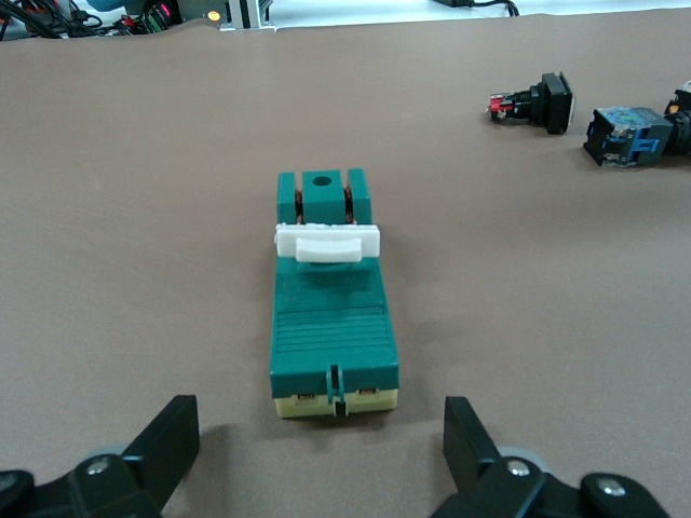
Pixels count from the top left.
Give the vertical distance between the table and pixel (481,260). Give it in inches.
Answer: ~0.0 inches.
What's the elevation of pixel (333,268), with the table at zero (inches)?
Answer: ~1.2 inches.
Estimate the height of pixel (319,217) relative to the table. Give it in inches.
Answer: ~1.6 inches.
